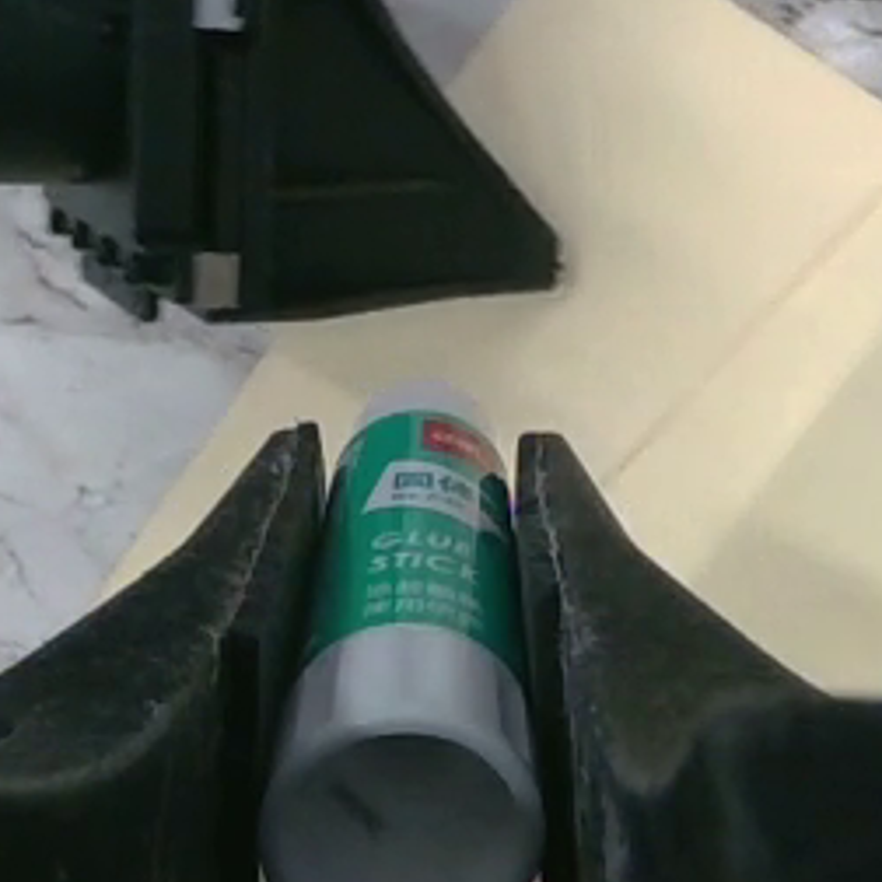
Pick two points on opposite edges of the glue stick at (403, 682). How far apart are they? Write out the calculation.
True size ≈ 1.8 cm
Opposite edges: (297, 668), (526, 700)
Size in the image = sqrt((526 - 297)^2 + (700 - 668)^2) = 231 px
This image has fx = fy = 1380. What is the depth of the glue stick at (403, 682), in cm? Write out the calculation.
Distance = focal length * true size / size in the image = 1380 * 1.8 / 231 = 10.8 cm
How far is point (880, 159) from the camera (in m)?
0.289
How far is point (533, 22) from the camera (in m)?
0.315
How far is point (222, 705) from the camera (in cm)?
8.6
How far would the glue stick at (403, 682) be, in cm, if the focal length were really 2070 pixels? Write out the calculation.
Distance = focal length * true size / size in the image = 2070 * 1.8 / 231 = 16.1 cm
